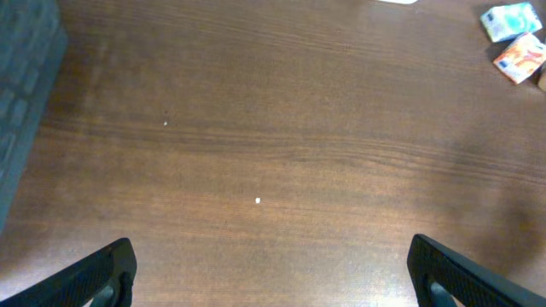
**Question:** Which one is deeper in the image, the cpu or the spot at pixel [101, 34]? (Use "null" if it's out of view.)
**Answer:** null

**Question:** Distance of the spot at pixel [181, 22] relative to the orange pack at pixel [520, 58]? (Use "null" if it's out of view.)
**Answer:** Roughly 0.516m.

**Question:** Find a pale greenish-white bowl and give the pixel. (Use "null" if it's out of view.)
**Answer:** null

